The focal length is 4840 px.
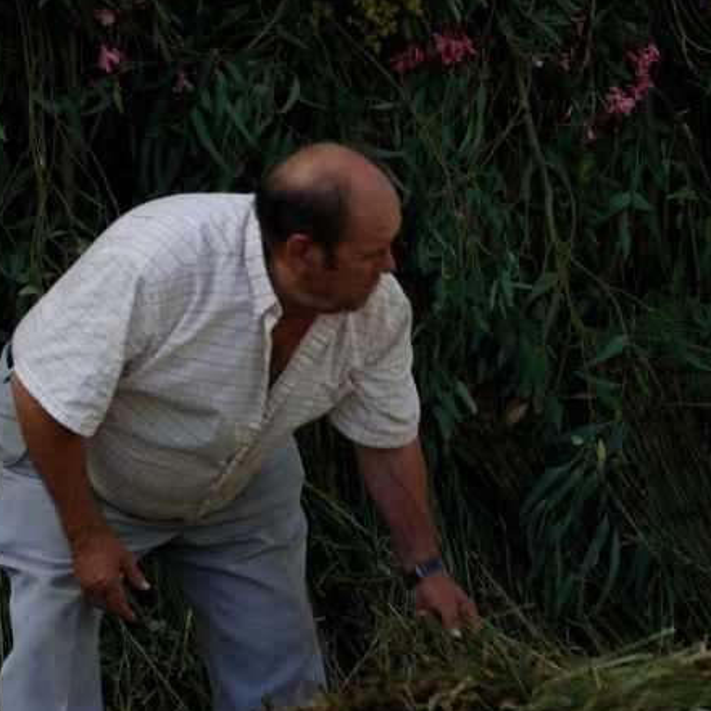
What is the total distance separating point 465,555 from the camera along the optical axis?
11047 millimetres

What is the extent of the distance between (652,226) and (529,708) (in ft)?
12.7

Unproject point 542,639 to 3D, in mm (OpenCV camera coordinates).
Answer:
(378, 574, 9792)

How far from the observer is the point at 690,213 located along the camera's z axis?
1160 cm

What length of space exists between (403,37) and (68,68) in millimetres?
834

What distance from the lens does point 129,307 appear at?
8.29 metres

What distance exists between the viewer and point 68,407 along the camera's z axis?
27.0ft

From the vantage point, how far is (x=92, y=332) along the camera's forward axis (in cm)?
825

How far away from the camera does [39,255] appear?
10464 millimetres

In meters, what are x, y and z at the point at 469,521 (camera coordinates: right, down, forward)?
(0.26, 0.38, 11.13)

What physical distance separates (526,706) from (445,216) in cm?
321

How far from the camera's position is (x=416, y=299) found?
11.0 meters

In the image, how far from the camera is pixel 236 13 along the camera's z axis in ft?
35.0

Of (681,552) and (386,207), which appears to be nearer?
(386,207)

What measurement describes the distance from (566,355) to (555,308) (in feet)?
0.61

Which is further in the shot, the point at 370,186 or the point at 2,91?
the point at 2,91

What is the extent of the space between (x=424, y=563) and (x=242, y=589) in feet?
1.80

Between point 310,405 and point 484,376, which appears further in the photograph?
point 484,376

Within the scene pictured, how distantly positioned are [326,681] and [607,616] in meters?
0.93

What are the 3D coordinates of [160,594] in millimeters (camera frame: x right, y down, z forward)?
(-433, 530, 10761)

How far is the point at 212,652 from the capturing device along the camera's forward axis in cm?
942
